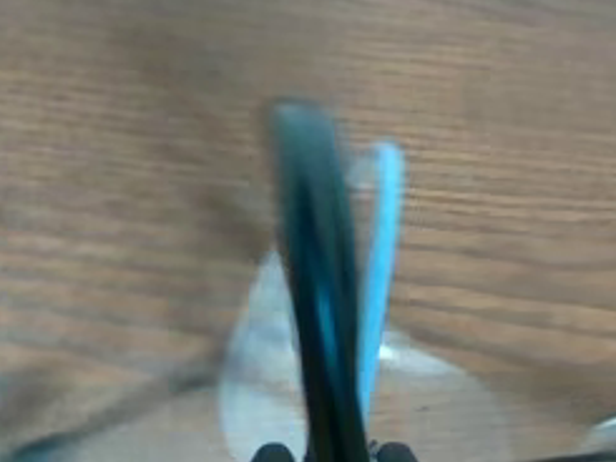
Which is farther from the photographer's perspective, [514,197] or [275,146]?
[514,197]

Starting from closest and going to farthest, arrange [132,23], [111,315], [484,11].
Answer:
[111,315]
[132,23]
[484,11]

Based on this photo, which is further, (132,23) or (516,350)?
(516,350)

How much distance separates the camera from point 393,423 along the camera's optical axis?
1.276ft

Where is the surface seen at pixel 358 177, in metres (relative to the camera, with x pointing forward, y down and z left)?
(0.404, -0.027, -0.025)

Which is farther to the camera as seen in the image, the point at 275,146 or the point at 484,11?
the point at 484,11

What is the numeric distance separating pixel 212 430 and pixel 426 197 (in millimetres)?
154

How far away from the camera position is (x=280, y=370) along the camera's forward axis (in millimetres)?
377

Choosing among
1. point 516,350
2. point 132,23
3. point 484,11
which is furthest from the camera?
point 484,11

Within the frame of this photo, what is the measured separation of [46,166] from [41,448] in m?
0.120

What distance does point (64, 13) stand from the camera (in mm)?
378

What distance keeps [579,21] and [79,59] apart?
0.278 meters

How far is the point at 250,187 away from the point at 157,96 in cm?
6.1

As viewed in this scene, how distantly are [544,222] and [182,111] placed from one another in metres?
0.197

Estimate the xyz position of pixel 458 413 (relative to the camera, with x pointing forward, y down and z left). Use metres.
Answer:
(0.399, 0.089, -0.074)

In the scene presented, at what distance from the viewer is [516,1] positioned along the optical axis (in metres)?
0.451

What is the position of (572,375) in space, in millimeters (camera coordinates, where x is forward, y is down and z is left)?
(420, 74, -137)

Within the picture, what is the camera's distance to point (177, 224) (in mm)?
376

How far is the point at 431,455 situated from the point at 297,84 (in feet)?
0.628

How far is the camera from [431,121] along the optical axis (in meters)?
0.422

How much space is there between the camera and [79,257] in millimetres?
362

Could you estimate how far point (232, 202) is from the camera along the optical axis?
0.385 meters

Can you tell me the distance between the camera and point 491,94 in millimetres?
436
